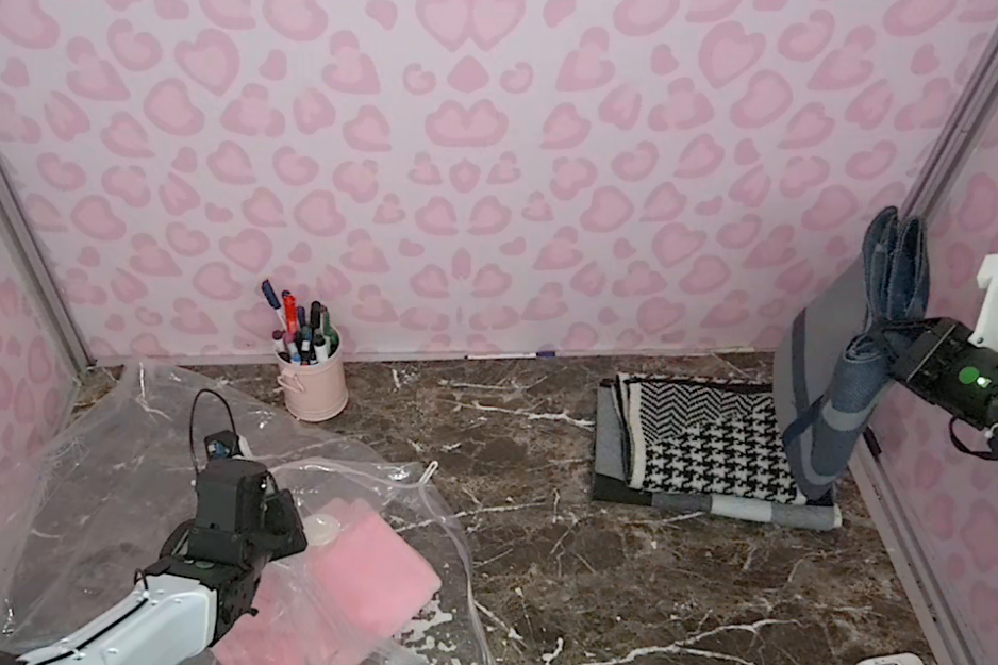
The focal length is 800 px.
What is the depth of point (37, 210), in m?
1.067
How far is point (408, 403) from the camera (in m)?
1.180
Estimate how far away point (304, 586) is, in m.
0.893
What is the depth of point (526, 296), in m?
1.187
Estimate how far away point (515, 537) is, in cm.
103.2
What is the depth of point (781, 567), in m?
1.003
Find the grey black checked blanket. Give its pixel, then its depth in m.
(813, 517), 1.008 m
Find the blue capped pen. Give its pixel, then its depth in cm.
(267, 291), 109.0 cm
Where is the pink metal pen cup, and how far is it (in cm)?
(319, 394), 112.5 cm
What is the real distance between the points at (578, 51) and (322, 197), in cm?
36.7
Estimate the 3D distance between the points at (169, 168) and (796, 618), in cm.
96.1
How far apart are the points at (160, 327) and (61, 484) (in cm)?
33.7
